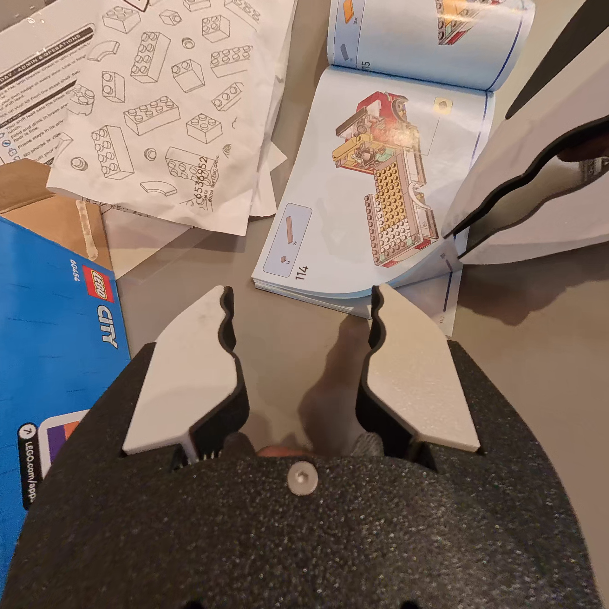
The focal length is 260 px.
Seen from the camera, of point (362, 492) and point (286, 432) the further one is point (286, 432).
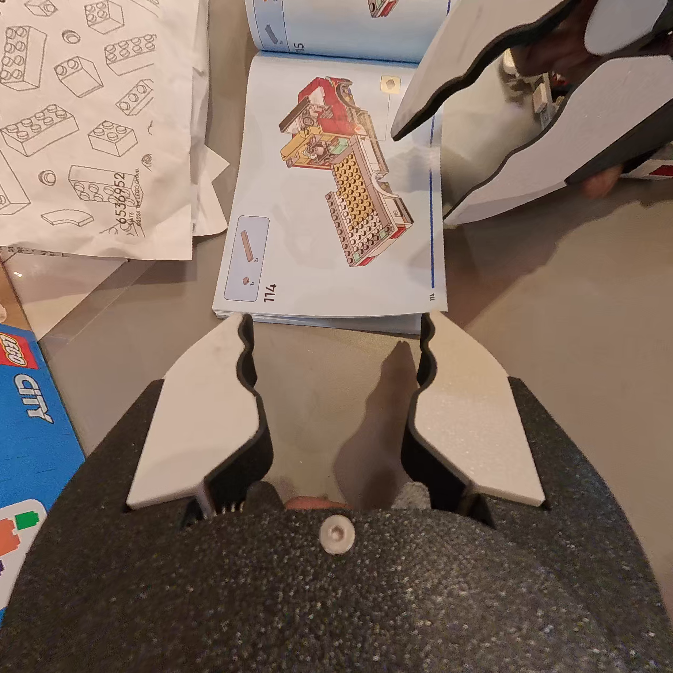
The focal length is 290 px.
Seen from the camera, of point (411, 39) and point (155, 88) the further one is point (411, 39).
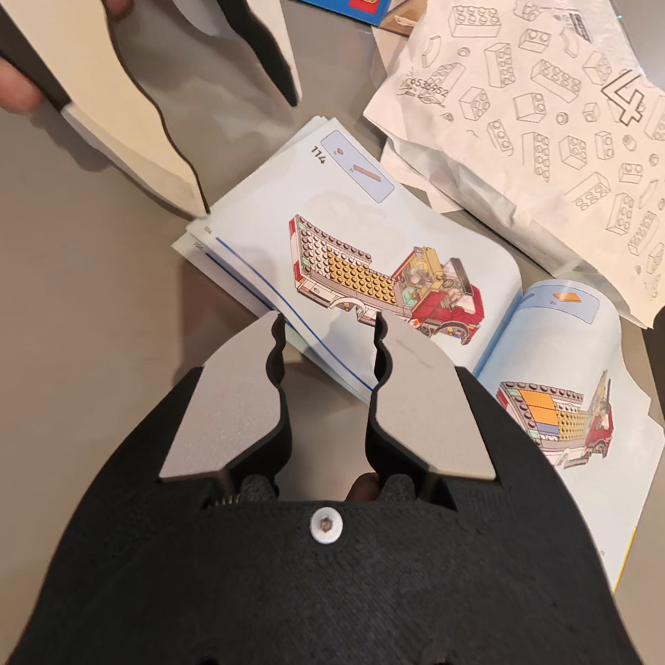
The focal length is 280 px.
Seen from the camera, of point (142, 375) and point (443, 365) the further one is point (142, 375).
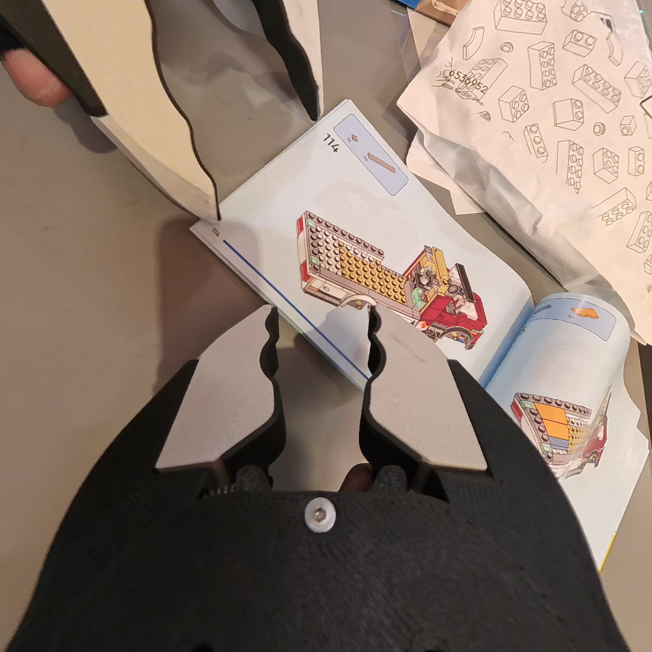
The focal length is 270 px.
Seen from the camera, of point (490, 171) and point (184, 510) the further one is point (490, 171).
